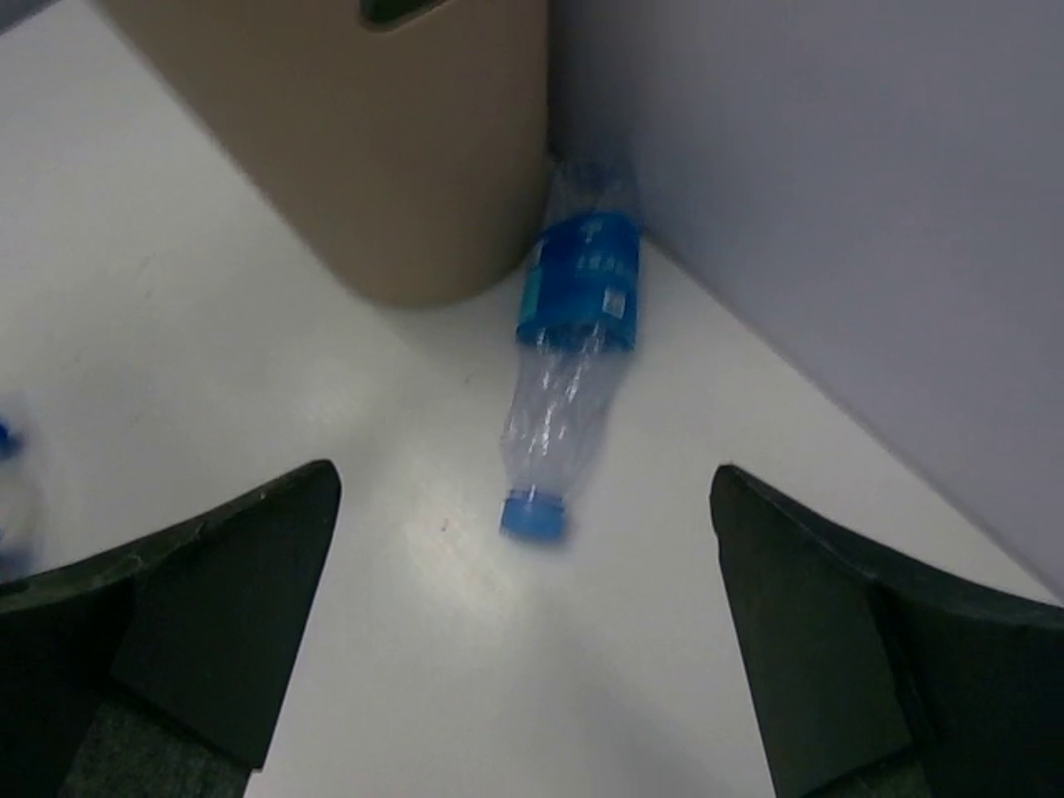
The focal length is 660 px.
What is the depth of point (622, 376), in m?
0.38
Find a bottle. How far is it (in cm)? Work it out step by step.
Position in the image: (577, 320)
Edges: (548, 542), (599, 163)
Apparent span = sqrt((599 - 548)**2 + (542 - 163)**2) = 382 px
True span ~ 21.6 cm
Distance from the camera = focal length * true span / apparent span = 660 * 21.6 / 382 = 37.3 cm
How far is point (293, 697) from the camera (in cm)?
33.5
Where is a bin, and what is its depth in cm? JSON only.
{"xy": [393, 137], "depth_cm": 25.4}
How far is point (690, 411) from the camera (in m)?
0.37
